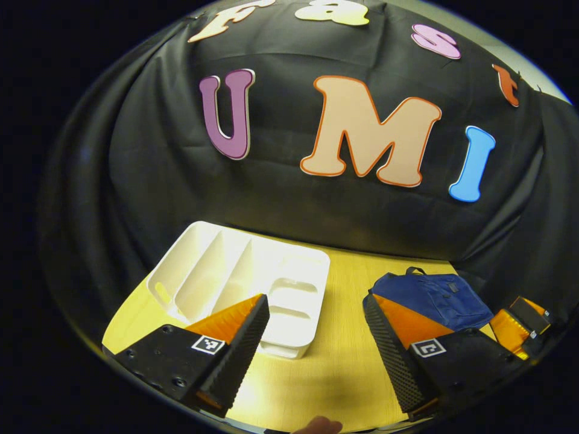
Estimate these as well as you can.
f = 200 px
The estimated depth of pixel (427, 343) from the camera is two inches.
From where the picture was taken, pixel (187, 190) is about twenty-six inches away.
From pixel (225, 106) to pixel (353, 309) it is thirty-one inches.
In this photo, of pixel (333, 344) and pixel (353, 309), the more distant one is pixel (353, 309).
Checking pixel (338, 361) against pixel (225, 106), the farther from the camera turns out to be pixel (225, 106).
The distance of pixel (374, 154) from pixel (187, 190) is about twenty-six inches.
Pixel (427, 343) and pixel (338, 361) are eighteen inches apart.
